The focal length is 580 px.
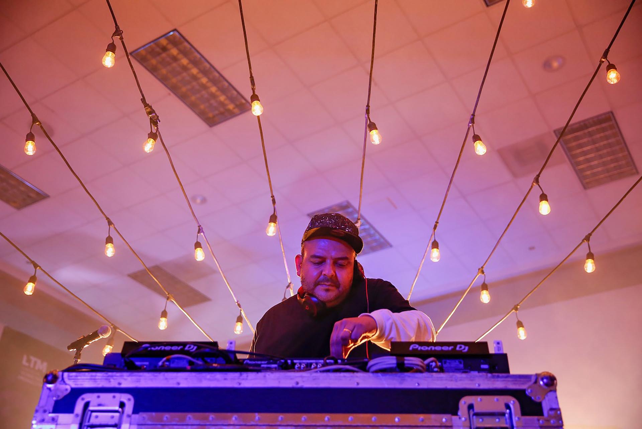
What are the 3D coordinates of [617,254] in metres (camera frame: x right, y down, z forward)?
(4.37, 0.59, 8.62)

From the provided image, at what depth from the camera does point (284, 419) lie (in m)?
1.15

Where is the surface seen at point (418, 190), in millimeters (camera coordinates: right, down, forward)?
(1225, -308, 7379)

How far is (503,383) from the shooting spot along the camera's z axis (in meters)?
1.18

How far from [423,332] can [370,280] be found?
468mm

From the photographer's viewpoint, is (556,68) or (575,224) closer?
(556,68)

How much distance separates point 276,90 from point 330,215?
156 inches

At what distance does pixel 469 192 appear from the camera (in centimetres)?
741

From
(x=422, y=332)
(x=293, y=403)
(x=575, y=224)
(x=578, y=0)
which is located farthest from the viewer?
(x=575, y=224)

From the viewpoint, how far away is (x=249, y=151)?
670 cm

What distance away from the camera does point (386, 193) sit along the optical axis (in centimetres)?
743

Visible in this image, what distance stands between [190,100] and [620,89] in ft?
14.6

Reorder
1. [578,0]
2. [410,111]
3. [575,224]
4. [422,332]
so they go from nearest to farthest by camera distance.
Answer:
[422,332], [578,0], [410,111], [575,224]

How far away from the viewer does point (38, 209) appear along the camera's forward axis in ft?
25.4

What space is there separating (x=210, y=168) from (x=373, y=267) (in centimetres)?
326

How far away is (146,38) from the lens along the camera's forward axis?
539 centimetres

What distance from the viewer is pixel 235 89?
5.93 m

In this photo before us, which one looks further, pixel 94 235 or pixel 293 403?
pixel 94 235

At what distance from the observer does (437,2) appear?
5.09 metres

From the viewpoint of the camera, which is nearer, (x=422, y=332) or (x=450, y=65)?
(x=422, y=332)

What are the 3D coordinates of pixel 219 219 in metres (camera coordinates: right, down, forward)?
(-1.36, 0.07, 7.88)

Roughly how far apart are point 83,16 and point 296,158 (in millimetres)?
2676

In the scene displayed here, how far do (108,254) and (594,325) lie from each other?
6.72 metres
